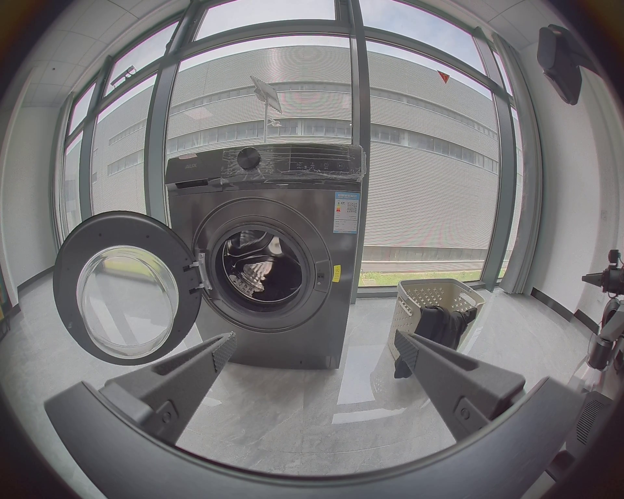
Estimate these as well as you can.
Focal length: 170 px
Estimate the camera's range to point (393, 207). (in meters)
roughly 1.053 m
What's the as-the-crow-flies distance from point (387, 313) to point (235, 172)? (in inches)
roughly 44.0 in
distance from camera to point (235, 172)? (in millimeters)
roughly 396 mm
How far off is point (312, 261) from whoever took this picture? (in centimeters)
roughly 48.7 cm
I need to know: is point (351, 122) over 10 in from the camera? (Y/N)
Y
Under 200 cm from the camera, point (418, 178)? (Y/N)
Y
